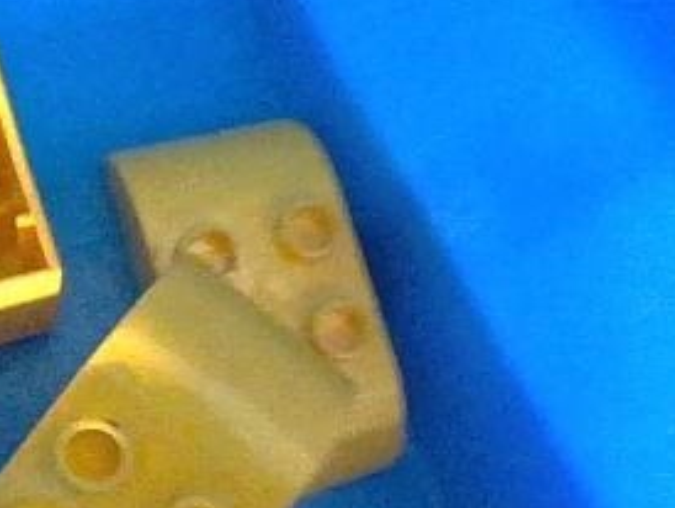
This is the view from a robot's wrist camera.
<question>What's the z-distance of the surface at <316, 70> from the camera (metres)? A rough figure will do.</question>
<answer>0.16</answer>
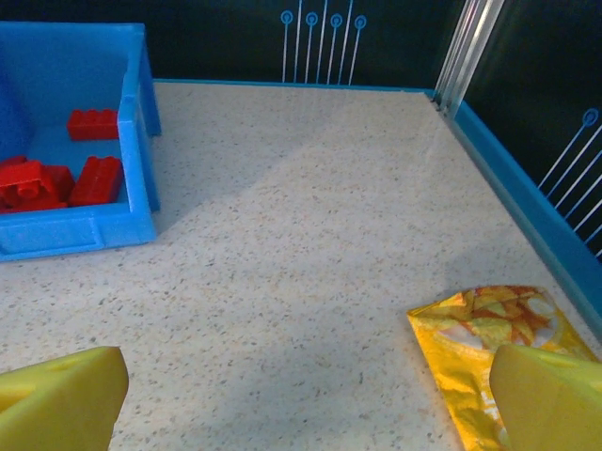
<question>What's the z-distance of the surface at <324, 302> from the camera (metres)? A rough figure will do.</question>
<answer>0.30</answer>
